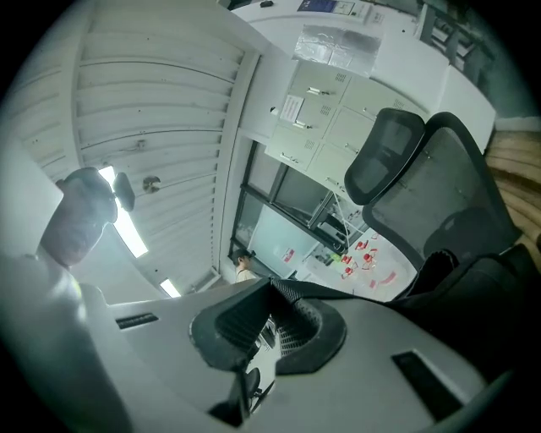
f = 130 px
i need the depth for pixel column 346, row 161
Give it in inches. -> approx. 32.9 inches
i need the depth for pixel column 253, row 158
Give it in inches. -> approx. 85.5 inches
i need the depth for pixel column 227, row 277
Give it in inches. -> approx. 161.4 inches
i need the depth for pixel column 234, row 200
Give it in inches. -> approx. 102.9 inches
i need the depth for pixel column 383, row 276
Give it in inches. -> approx. 35.4 inches
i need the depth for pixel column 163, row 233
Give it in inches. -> approx. 71.2 inches
